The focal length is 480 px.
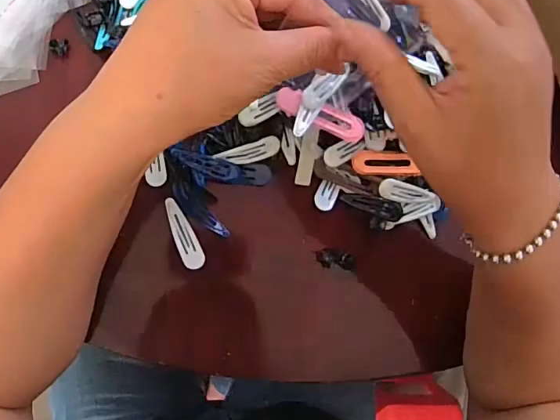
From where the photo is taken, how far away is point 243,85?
0.19m

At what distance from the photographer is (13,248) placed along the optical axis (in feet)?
0.66

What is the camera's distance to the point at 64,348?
254mm

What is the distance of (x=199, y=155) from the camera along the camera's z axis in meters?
0.30

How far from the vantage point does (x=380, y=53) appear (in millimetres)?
193

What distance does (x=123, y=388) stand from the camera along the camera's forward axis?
484mm

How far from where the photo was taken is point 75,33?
29.5 centimetres

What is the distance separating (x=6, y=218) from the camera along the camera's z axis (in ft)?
0.66

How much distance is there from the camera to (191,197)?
0.997ft
